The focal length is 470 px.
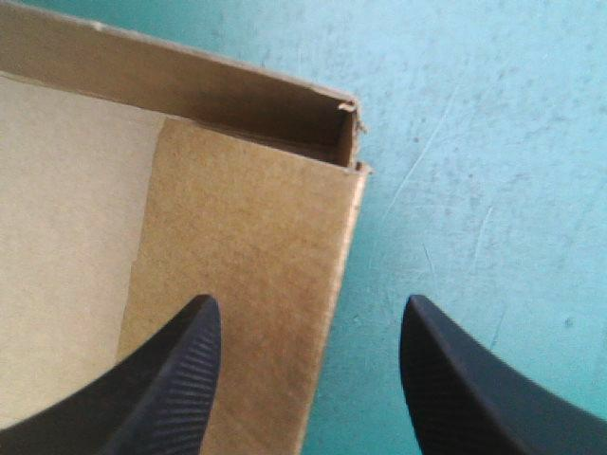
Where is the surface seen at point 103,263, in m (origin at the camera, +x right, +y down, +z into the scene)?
(-0.099, 0.029, 0.235)

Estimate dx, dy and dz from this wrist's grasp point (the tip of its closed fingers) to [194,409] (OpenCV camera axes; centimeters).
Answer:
(-2.4, 1.1, -2.3)

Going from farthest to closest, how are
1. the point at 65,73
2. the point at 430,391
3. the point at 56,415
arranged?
the point at 65,73
the point at 430,391
the point at 56,415

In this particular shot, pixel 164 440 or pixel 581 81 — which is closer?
pixel 164 440

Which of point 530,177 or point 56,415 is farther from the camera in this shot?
point 530,177

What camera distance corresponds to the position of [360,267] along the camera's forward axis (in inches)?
9.13

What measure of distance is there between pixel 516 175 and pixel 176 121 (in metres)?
0.161

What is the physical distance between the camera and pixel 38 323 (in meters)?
0.238

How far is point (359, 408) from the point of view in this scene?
23.9cm

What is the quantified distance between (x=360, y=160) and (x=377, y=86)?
35mm

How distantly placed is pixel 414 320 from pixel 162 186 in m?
0.146

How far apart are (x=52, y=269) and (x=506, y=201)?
22.5 cm

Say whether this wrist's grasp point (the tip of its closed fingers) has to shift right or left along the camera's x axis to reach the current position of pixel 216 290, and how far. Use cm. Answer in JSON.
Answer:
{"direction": "left", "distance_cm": 3.1}

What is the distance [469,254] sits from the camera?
0.229 meters

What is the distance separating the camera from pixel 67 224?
23.3 cm

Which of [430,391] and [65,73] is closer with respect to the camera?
[430,391]

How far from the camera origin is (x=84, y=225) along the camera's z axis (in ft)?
0.764

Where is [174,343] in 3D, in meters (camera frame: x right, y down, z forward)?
(-0.025, 0.027, 0.092)

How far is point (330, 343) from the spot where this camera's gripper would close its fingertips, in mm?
121

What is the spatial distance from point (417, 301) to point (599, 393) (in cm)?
18.5

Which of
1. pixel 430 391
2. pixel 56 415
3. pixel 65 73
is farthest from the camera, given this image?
pixel 65 73

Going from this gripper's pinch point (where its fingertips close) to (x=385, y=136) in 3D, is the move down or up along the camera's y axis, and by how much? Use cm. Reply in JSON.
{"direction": "up", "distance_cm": 6.5}

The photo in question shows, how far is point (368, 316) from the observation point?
234 mm

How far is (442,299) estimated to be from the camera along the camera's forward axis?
23.2 cm

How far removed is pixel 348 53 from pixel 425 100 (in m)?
0.042

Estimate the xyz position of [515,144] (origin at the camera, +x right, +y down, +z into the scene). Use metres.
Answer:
(0.100, -0.029, 0.222)

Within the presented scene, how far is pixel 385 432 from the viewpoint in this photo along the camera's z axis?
240 millimetres
